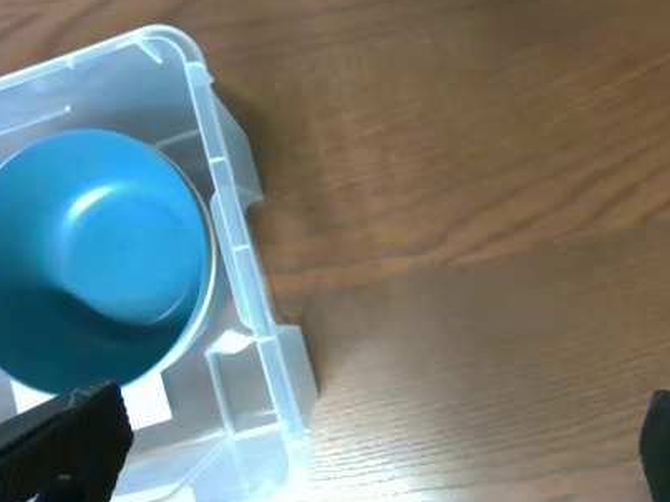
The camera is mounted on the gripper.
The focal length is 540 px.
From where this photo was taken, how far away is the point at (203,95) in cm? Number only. 30.4
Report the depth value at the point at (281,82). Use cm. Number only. 43.5
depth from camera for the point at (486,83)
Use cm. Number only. 40.7
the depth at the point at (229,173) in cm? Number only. 30.1
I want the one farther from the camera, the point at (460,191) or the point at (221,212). point at (460,191)
